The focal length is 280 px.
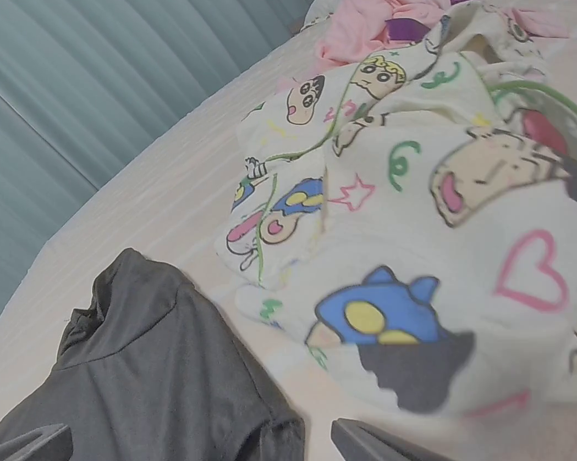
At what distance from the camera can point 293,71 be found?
596 mm

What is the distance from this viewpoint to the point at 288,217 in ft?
0.491

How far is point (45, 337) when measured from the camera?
0.296 meters

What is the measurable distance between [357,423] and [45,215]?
188.3cm

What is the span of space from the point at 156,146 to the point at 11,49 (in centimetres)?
101.3

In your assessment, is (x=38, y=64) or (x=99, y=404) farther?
(x=38, y=64)

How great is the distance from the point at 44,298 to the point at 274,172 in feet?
1.874

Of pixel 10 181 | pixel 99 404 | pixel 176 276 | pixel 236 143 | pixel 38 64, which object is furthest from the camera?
pixel 10 181

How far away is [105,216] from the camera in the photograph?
600mm

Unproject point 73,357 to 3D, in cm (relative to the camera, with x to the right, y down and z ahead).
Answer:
(-20.2, 12.0, 20.3)

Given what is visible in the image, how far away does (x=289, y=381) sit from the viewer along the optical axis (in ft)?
0.416

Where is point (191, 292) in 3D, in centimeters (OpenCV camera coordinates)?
(-6.7, 4.3, 19.1)

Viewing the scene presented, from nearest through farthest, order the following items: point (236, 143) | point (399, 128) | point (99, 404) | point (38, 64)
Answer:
point (399, 128), point (99, 404), point (236, 143), point (38, 64)

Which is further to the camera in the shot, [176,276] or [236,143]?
[236,143]

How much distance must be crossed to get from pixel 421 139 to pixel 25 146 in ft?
5.803

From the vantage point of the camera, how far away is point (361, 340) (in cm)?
9.2

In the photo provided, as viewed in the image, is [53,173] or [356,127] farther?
[53,173]

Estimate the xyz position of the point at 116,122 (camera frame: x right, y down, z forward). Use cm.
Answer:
(-82.2, -59.3, 125.7)

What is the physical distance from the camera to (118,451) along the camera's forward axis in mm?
113

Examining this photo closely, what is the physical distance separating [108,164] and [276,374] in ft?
5.178

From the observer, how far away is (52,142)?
1.143 metres

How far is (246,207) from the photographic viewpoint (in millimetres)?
195

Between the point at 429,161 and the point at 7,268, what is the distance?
2.262 meters
